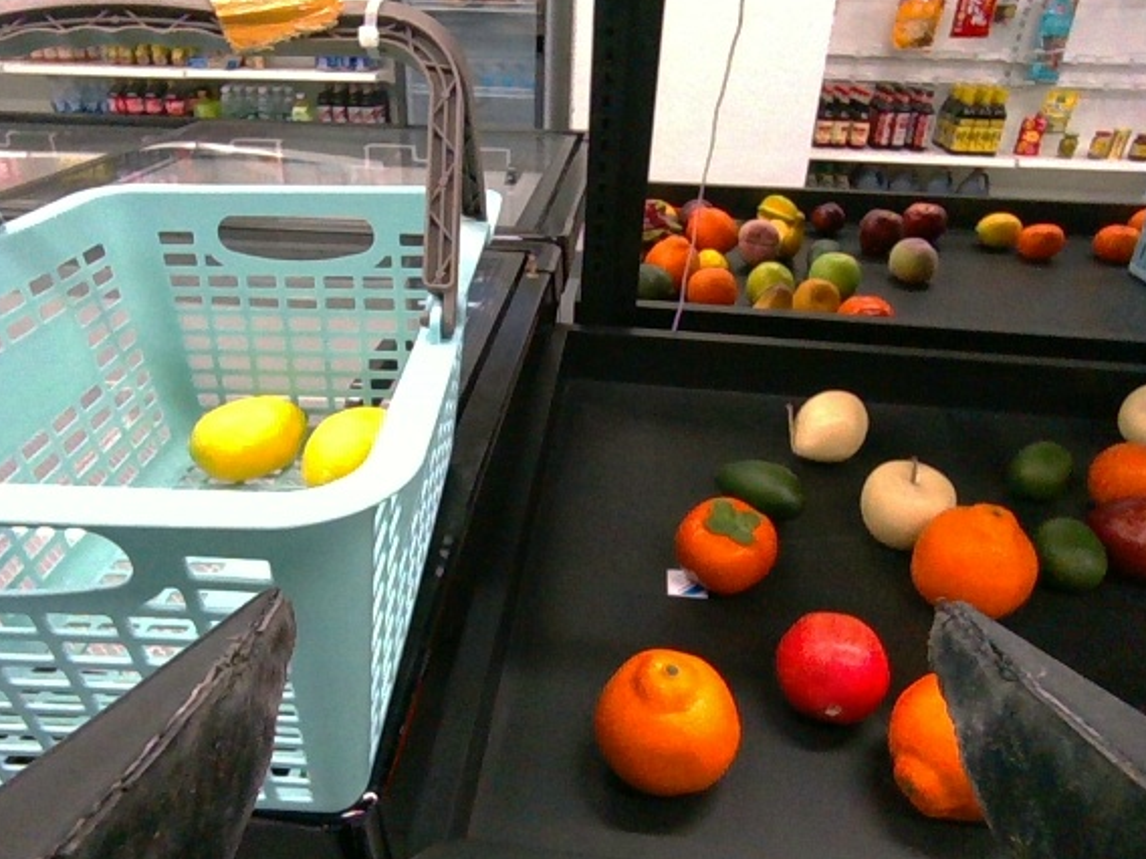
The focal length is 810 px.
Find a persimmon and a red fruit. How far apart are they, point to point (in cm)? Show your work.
Persimmon: at (723, 543), depth ~ 67.8 cm
Red fruit: at (834, 664), depth ~ 55.7 cm
Offset across the image ~ 8.7 cm
Depth offset = 67.8 - 55.7 = 12.1 cm
Total distance = sqrt(offset across the image**2 + depth offset**2) = sqrt(8.7**2 + 12.1**2) = 14.9 cm
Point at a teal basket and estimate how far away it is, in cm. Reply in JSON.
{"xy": [160, 569], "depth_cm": 24.0}
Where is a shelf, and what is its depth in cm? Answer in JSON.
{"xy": [582, 771], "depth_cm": 54.2}
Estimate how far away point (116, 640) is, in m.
0.264
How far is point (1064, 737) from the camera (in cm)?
7.9
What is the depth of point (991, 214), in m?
1.635
